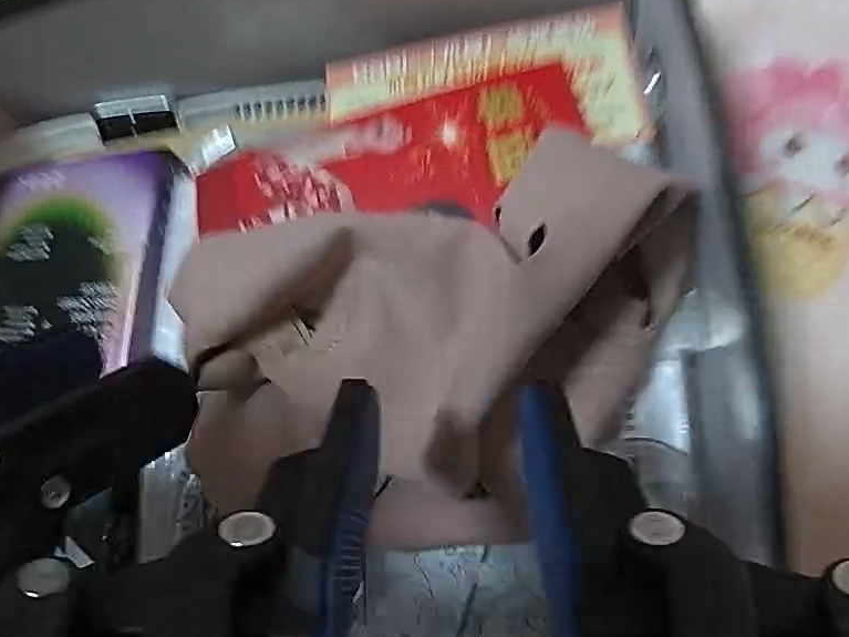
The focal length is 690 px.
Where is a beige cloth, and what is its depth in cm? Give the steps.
Location: (442, 311)
Opposite edges: (407, 213), (508, 538)
Size in the image = √((508 − 407)² + (538 − 213)²) = 340 px
Physical size ≈ 8.7 cm
Distance = focal length × physical size / size in the image = 690 × 8.7 / 340 = 17.7 cm
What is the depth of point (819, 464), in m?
0.178
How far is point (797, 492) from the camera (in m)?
0.176
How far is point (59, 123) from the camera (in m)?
0.282
